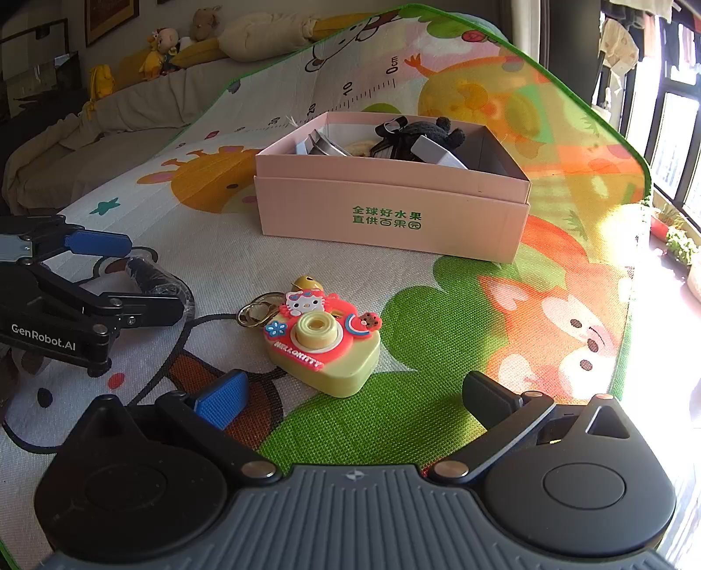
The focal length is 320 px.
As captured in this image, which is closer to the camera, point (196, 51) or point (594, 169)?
point (594, 169)

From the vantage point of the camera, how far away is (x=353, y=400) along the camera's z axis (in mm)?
149

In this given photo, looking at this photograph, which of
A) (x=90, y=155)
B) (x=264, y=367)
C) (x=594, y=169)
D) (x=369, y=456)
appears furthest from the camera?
(x=90, y=155)

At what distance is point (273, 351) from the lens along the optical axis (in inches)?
5.98

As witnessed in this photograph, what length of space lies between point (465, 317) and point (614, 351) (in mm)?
109

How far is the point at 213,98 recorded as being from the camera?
1.154m

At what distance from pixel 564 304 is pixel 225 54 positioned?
1.492 meters

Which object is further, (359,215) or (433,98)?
(433,98)

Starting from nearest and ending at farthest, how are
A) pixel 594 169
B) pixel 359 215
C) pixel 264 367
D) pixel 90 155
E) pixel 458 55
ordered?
pixel 264 367
pixel 359 215
pixel 594 169
pixel 458 55
pixel 90 155

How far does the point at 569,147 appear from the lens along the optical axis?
32.8cm

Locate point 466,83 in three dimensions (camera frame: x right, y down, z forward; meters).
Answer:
(0.170, -0.321, 0.399)

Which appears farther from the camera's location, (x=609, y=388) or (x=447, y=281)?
(x=447, y=281)

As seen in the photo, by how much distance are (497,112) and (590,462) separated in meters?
0.469

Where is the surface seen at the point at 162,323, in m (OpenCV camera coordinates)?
(-0.108, 0.016, 0.161)

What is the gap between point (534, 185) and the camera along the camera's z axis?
0.333m

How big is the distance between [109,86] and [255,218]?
2.171 m

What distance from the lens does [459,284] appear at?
0.701ft

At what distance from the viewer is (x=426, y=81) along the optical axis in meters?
0.432

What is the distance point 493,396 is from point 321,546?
3.31 inches

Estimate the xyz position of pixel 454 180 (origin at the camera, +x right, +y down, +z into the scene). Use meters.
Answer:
(0.066, -0.076, 0.201)

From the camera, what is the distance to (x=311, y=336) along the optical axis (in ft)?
0.474

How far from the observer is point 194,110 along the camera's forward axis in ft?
3.966
